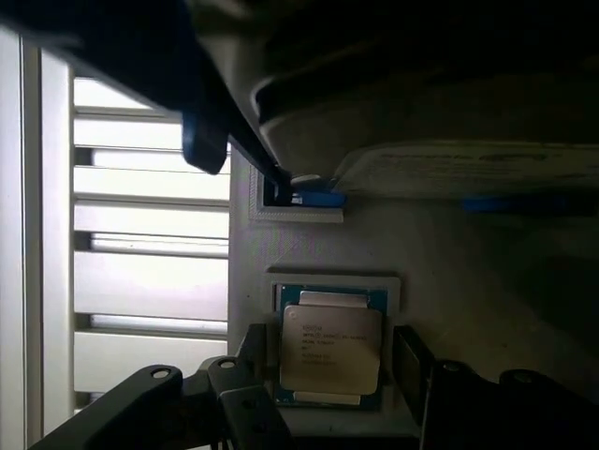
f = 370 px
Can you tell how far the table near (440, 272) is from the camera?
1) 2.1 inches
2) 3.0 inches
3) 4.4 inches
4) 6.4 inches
4)
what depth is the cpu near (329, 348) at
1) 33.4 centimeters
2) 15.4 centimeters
2)
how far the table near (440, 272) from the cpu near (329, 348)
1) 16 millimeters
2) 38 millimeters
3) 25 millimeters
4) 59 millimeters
4)
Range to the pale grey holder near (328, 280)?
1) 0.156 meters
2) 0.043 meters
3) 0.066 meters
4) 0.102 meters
1)
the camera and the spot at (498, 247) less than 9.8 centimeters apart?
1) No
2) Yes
1)
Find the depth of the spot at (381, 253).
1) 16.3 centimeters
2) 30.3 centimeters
1)
